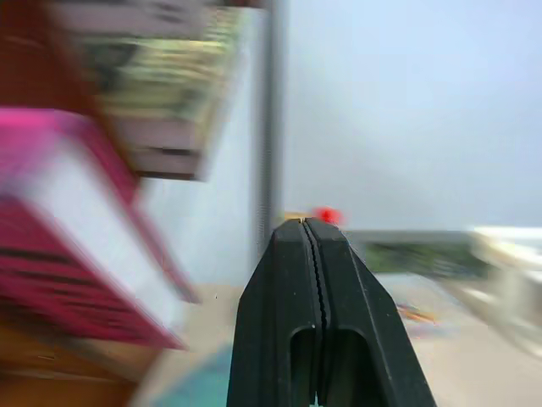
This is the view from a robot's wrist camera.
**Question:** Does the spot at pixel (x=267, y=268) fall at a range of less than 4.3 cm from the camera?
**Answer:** No

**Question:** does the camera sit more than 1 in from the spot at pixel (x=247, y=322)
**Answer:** Yes

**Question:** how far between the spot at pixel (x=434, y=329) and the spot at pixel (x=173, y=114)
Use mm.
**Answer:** 399 mm

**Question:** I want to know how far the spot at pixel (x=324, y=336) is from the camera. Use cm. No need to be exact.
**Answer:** 6 cm

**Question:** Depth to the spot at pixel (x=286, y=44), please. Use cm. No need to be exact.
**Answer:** 67 cm

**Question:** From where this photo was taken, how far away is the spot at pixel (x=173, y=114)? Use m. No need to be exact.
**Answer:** 0.24 m

